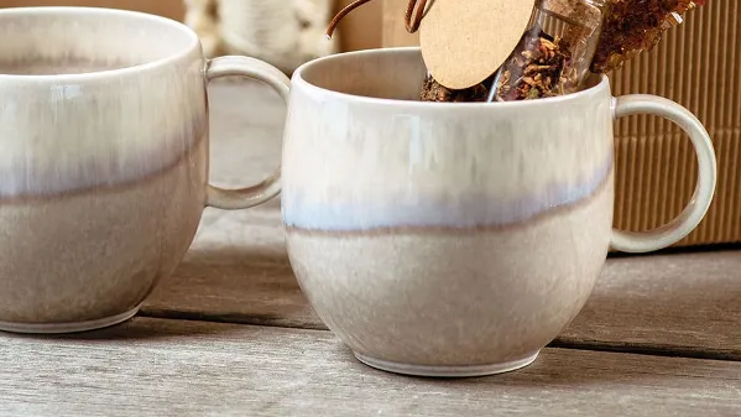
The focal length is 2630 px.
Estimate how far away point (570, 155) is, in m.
0.69
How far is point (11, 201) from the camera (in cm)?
71.2
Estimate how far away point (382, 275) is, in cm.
69.1
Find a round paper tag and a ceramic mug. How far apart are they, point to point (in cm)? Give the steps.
Round paper tag: at (478, 17), depth ≈ 70.4 cm
Ceramic mug: at (455, 212), depth ≈ 68.2 cm
Gap across the image ≈ 5.1 cm
Depth gap = 70.4 − 68.2 = 2.2 cm
Distance = √(gap across the image² + depth gap²) = √(5.1² + 2.2²) = 5.6 cm
